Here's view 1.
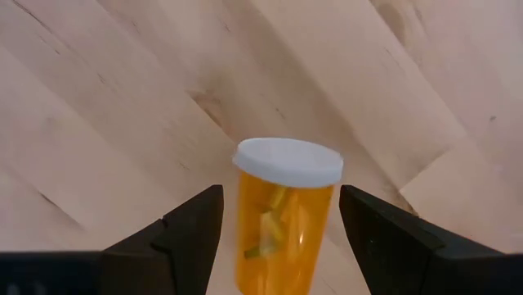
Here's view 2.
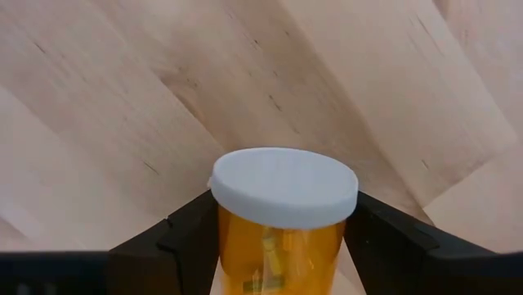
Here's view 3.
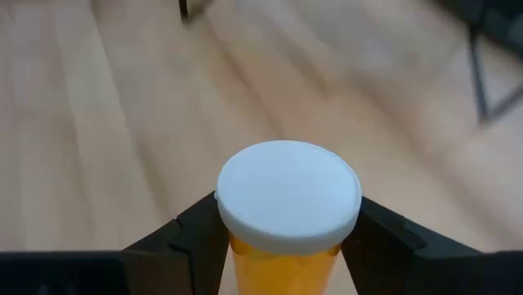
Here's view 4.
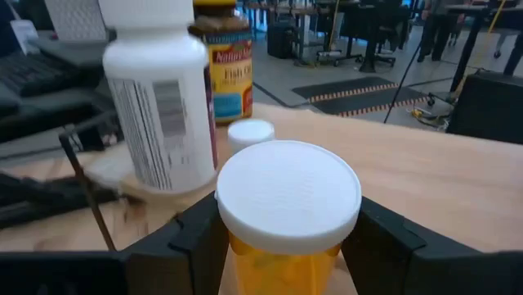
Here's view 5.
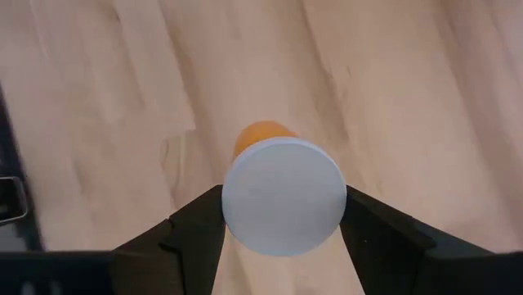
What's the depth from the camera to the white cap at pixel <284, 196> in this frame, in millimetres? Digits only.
87

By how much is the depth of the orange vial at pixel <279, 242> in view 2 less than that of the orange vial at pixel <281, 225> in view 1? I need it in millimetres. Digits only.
36

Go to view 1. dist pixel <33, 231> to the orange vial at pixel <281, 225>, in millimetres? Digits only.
137

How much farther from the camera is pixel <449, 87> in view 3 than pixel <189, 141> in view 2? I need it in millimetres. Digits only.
232

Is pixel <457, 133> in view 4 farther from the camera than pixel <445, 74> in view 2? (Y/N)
Y

